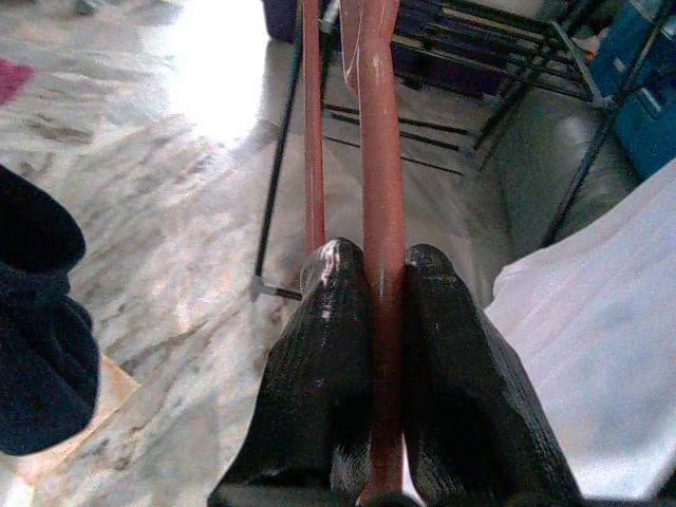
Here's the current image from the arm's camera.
The point at x=249, y=356 has a depth from the camera of 79.2 cm.
Of the pair the point at x=168, y=191 and the point at x=195, y=318, the one farther out is the point at x=168, y=191.
Between the point at x=184, y=231 and the point at x=45, y=121, the greater distance from the camera belongs to the point at x=45, y=121.
The point at x=194, y=155 is at a depth of 113.2 cm.
The segment joining the point at x=194, y=155 and the point at x=168, y=191 has a length of 15.4 cm.
